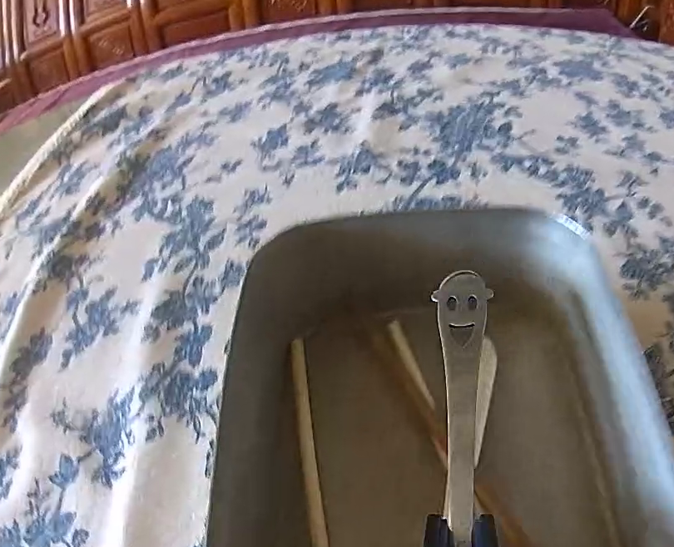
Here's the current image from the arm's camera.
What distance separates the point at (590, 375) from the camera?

6.7 inches

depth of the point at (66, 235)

12.9 inches

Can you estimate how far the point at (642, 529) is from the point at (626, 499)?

0.7 inches

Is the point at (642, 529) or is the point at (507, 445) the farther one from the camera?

The point at (507, 445)

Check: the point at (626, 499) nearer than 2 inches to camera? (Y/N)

N

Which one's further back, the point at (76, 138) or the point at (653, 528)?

The point at (76, 138)

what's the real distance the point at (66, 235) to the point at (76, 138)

8.7 inches

